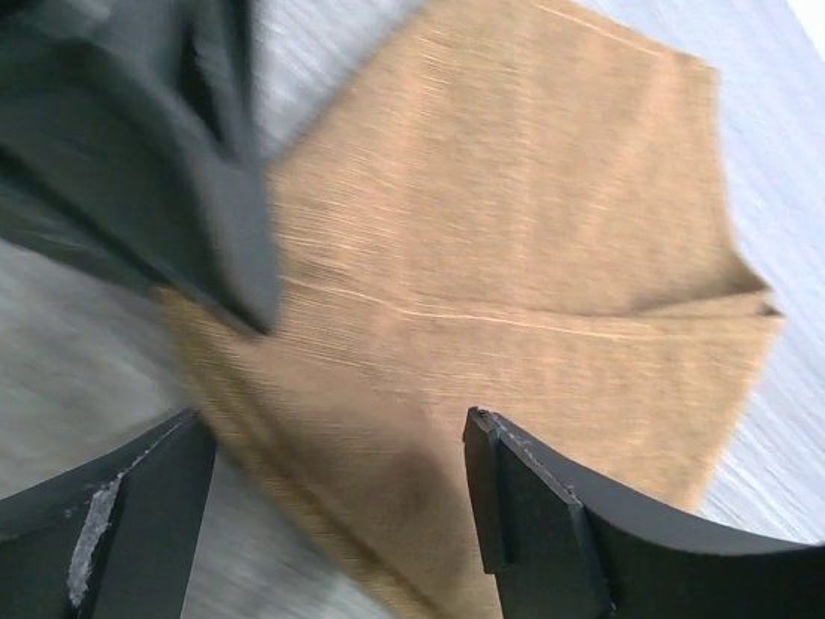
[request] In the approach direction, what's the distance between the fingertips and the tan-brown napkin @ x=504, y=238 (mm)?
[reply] About 93 mm.
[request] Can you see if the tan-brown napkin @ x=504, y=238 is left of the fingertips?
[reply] No.
